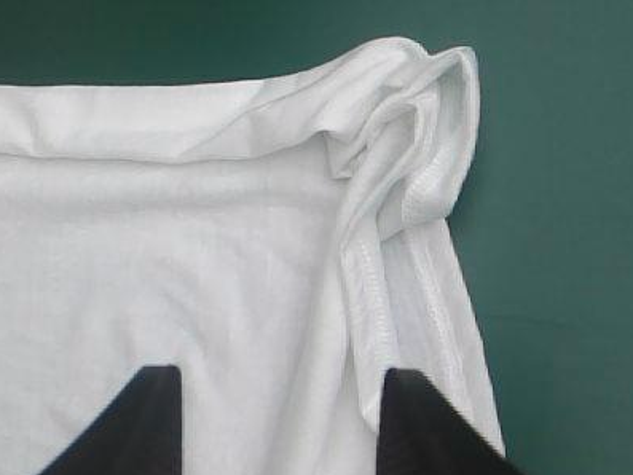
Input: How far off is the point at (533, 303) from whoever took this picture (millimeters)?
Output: 337 millimeters
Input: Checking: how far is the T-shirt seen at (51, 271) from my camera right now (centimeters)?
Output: 38.0 centimeters
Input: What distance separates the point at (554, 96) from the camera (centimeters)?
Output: 35.1 centimeters
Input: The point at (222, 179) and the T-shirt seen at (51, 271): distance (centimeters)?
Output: 9.6 centimeters
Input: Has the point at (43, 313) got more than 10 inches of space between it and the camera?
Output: yes
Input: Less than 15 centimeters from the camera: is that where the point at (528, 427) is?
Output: no
